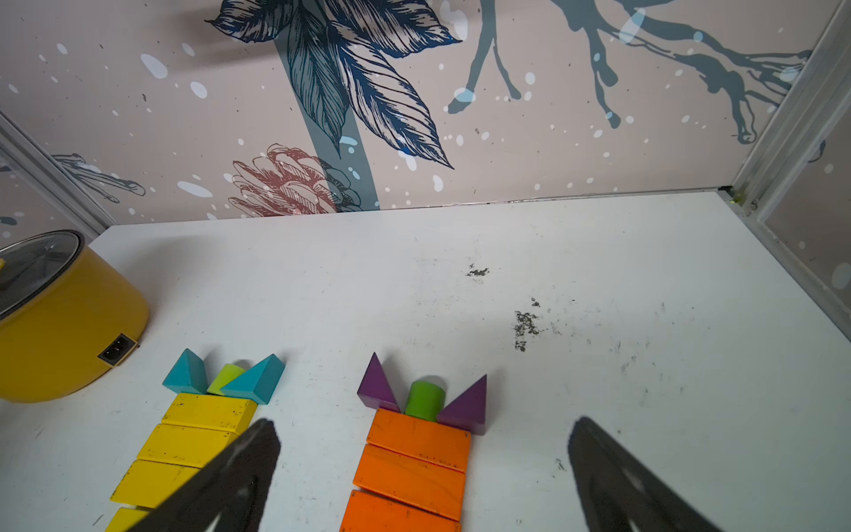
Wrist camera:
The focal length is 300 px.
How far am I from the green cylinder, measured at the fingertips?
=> About 19.6 cm
